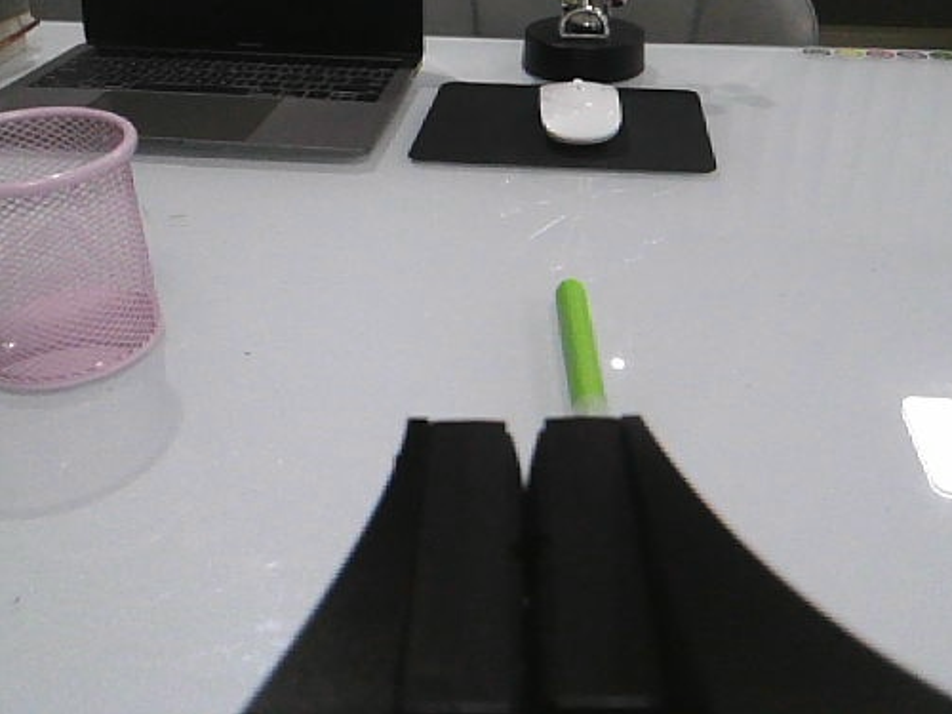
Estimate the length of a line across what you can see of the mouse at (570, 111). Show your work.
Actual size ≈ 5.6 cm
Edges: (541, 111), (621, 111)
Size in pixels = 621 - 541 = 80 px
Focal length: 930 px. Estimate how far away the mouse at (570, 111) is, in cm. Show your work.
Depth = focal length · actual size / size in pixels = 930 · 5.6 / 80 = 65.1 cm
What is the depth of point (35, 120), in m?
0.432
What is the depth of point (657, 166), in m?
0.625
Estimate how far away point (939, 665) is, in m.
0.293
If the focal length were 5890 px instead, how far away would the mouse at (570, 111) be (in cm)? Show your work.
Depth = focal length · actual size / size in pixels = 5890 · 5.6 / 80 = 412.3 cm
